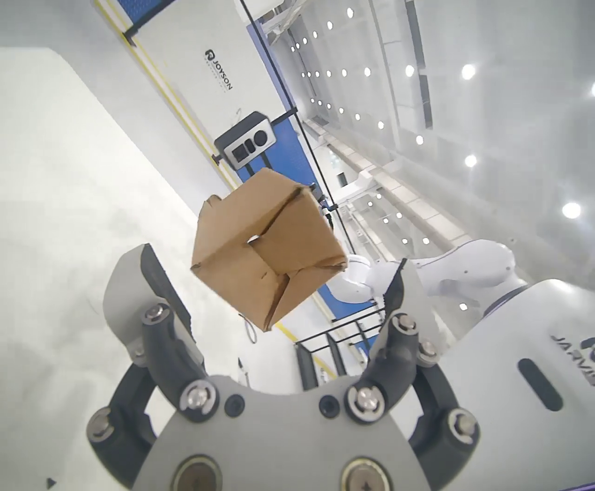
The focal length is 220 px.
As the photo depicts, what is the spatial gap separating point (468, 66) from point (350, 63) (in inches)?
117.30

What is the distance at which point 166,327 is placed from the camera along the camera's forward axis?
2.91 inches

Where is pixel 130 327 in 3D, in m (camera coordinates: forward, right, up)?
(0.077, -0.055, -0.028)

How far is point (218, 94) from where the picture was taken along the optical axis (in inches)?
93.15

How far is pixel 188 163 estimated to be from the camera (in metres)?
2.109

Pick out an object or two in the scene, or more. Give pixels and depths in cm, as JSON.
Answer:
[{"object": "carton", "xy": [266, 249], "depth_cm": 15.3}]

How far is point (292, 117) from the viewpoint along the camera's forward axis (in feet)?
8.650

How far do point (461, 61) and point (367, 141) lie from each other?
3.070 meters

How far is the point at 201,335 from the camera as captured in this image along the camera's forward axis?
0.398m

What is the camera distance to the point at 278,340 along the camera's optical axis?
2.163 meters

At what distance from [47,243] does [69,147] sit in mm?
164

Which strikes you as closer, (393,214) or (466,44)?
(466,44)

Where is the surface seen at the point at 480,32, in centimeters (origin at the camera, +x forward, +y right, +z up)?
(280.3, 284.7, 315.4)

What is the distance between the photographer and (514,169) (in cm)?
339.0

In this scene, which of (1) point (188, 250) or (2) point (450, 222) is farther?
(2) point (450, 222)

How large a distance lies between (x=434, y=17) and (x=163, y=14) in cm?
412.9

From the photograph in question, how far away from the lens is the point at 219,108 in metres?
2.455

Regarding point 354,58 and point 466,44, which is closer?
point 466,44
